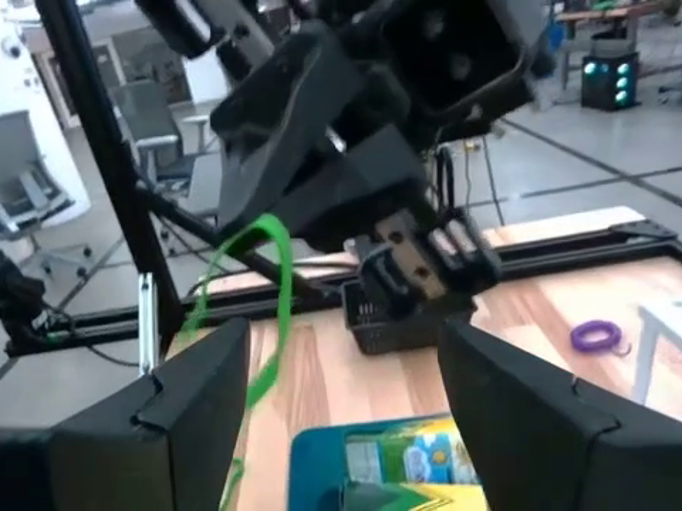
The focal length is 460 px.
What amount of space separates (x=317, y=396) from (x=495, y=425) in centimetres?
47.3

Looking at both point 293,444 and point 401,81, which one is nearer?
point 401,81

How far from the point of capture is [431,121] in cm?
19.4

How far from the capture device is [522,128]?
460.7 cm

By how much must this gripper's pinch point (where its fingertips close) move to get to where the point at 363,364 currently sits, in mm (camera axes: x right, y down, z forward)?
(25, 115, 466)

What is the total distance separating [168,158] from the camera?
3.23m

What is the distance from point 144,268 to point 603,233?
687mm

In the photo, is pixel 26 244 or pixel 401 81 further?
pixel 26 244

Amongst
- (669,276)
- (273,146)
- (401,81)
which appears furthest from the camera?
(669,276)

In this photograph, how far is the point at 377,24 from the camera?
0.18 metres

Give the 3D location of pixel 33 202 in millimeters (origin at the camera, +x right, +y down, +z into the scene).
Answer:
(-2139, -371, 3041)

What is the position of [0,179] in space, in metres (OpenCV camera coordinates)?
(-2.255, -0.505, 2.878)

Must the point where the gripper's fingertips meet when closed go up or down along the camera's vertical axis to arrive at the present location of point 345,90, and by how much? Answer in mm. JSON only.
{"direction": "up", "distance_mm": 76}

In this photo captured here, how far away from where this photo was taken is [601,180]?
127.87 inches

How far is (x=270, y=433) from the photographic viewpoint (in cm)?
49.4

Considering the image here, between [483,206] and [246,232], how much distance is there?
3.21m

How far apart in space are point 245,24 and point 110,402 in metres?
0.15

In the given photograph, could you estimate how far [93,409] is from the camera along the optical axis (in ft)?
0.20

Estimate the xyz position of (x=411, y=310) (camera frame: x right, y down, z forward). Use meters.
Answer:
(0.033, 0.026, 0.222)

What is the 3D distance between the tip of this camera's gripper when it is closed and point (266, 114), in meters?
0.10

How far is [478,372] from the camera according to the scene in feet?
0.29

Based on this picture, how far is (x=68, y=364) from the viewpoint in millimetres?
2202

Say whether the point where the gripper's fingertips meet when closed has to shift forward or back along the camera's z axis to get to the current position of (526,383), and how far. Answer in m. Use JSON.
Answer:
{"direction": "back", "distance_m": 0.035}

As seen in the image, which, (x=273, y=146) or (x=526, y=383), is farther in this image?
(x=273, y=146)

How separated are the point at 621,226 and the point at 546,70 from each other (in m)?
0.68

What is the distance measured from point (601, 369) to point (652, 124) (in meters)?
4.41

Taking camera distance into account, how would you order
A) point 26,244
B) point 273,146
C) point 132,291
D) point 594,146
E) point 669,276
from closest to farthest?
point 273,146 < point 669,276 < point 132,291 < point 26,244 < point 594,146
